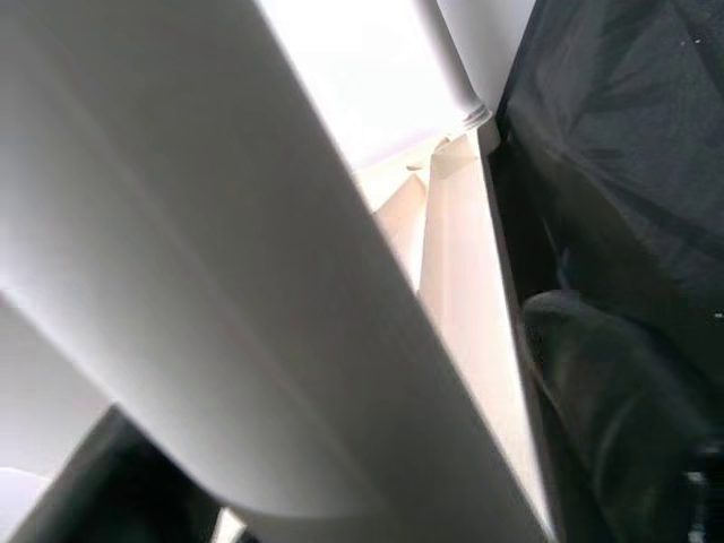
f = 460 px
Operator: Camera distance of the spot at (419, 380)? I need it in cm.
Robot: 7 cm
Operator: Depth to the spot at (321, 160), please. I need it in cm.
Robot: 6 cm
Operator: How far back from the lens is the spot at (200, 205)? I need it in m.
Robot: 0.05 m
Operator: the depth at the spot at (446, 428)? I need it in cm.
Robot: 7 cm
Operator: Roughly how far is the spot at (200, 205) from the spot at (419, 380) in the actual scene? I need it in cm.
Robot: 4 cm
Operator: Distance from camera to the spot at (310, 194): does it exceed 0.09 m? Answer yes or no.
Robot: no
